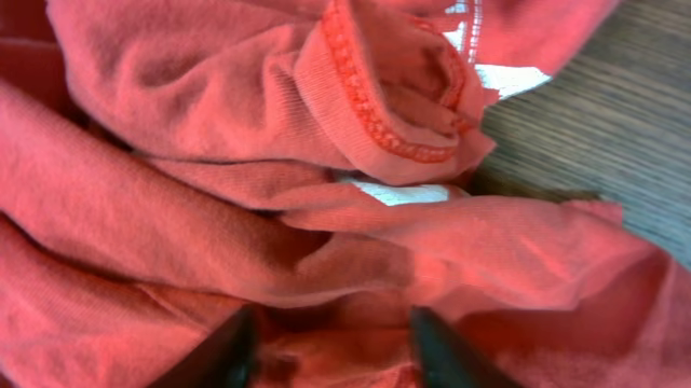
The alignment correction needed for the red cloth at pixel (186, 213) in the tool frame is 3.5 cm left and 3.4 cm up.
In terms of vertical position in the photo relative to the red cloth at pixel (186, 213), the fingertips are further down.
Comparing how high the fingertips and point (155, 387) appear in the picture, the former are higher.
